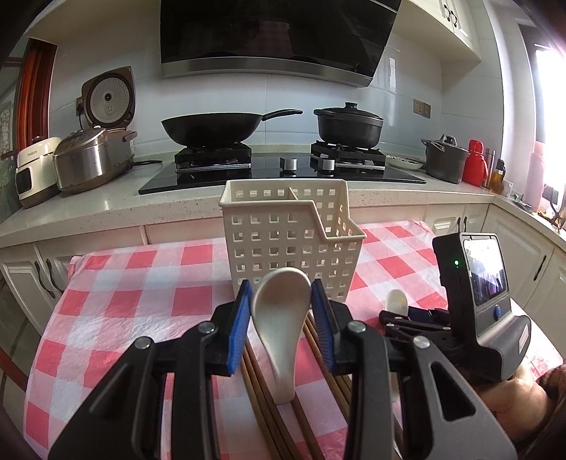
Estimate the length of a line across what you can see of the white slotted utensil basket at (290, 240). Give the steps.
Physical size ≈ 14.3 cm
Edges: (225, 240), (363, 240)
Apparent size = 363 − 225 = 138 px
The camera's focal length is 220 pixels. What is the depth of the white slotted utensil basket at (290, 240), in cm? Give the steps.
Distance from the camera = focal length × physical size / apparent size = 220 × 14.3 / 138 = 22.8 cm
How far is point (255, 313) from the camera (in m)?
0.12
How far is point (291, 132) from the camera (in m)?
0.94
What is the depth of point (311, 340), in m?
0.22
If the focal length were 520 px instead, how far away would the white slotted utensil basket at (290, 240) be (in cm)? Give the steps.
Distance from the camera = focal length × physical size / apparent size = 520 × 14.3 / 138 = 53.9 cm
